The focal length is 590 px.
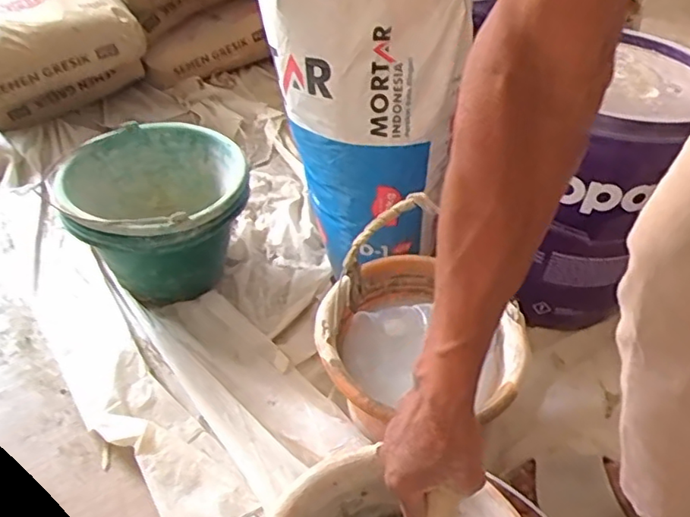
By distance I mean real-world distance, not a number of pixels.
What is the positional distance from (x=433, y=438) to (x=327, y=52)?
0.480 metres

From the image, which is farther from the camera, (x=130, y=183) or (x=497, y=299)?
(x=130, y=183)

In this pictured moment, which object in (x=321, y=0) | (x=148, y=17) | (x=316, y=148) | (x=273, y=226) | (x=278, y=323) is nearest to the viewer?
(x=321, y=0)

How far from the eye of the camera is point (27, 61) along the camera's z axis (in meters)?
1.083

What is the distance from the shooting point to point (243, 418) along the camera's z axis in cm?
76.2

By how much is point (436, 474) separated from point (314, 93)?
50.2 centimetres

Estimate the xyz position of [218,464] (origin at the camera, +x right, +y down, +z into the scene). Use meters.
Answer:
(-0.155, 0.251, 0.721)

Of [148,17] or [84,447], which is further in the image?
[148,17]

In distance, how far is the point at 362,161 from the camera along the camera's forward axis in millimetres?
774

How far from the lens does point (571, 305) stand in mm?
869

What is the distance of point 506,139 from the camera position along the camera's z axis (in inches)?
12.71

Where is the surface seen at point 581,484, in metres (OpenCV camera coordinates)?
(0.269, 0.257, 0.675)

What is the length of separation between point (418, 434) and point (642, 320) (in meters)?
0.184

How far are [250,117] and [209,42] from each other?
209 millimetres

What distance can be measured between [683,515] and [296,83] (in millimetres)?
650

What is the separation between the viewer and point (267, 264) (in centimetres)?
100.9

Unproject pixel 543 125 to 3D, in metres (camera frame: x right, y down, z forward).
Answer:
(0.108, -0.073, 0.322)

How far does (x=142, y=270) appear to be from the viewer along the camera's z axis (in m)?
0.832

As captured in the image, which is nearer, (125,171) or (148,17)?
(125,171)

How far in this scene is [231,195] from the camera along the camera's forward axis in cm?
83.3

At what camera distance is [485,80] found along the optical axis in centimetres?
31.3

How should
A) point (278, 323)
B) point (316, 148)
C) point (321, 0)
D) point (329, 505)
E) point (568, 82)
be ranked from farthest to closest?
point (278, 323), point (316, 148), point (321, 0), point (329, 505), point (568, 82)

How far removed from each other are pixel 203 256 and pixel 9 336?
31.8 centimetres
